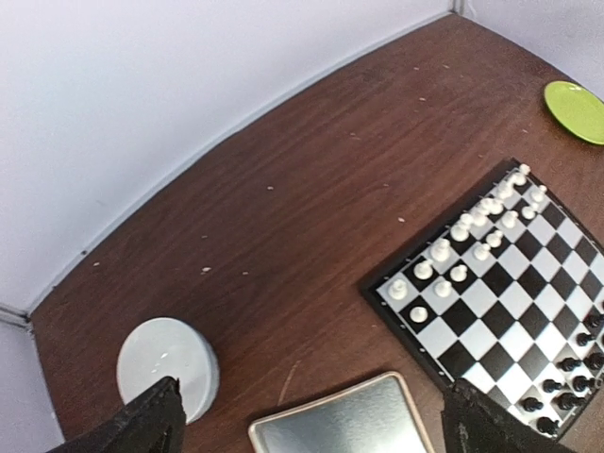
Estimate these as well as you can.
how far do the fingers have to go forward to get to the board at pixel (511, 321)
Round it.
16 cm
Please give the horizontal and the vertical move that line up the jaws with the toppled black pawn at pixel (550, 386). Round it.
right: 25 cm, down: 15 cm
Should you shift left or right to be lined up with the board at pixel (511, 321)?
right
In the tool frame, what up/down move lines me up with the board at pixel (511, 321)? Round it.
down: 11 cm
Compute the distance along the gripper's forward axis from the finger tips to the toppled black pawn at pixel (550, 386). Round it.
9 cm
